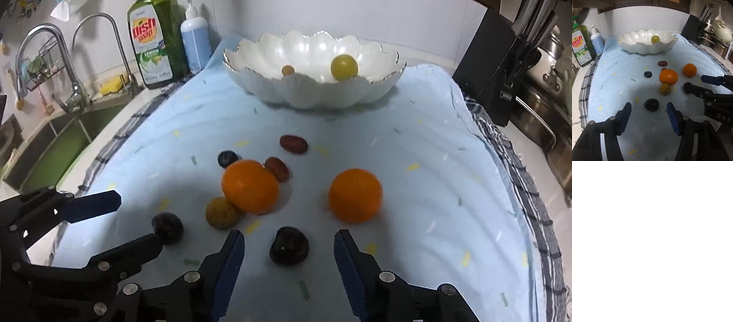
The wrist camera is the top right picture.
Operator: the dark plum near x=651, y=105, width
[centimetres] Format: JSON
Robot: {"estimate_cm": 2.9}
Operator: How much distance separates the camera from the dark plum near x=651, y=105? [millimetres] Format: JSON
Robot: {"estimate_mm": 143}
